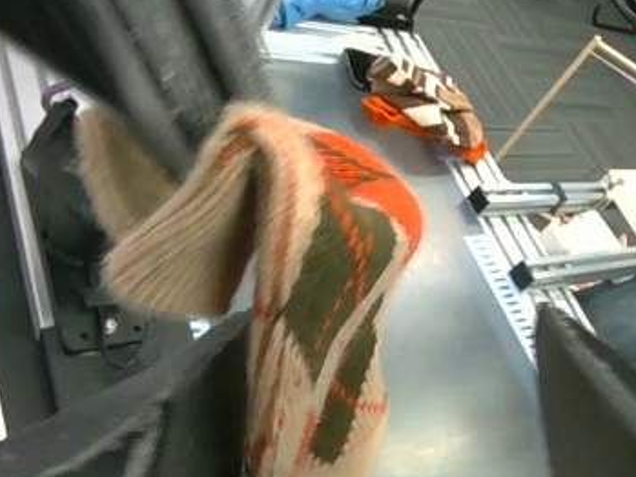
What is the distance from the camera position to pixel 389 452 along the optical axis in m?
0.618

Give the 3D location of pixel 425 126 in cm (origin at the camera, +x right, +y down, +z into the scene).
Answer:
(13.3, -13.8, 86.7)

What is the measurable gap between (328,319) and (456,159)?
2.766ft

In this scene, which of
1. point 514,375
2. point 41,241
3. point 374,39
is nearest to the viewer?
point 41,241

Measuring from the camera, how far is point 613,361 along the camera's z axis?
103mm

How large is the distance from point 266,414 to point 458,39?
281.3 cm

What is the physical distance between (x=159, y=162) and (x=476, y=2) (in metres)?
3.154

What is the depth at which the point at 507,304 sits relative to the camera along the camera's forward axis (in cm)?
79.4

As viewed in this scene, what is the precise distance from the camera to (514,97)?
2660 millimetres

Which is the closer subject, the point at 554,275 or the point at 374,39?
the point at 554,275

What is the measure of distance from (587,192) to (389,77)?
1.079 ft

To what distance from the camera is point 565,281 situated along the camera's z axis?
84.5 cm

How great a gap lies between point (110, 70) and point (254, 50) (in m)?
0.024

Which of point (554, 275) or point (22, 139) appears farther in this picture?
point (554, 275)

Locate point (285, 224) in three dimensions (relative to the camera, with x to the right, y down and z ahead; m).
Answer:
(-0.004, -0.002, 0.086)

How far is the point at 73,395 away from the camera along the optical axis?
539mm

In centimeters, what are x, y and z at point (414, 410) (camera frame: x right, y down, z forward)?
(9.0, 15.9, 65.6)

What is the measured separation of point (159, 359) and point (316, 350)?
50.9cm

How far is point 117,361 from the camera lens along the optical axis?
567 mm

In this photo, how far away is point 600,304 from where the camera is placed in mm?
906

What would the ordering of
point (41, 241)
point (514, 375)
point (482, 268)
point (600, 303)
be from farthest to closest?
point (600, 303) → point (482, 268) → point (514, 375) → point (41, 241)

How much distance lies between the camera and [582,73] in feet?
9.990

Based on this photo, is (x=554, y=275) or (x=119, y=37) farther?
(x=554, y=275)
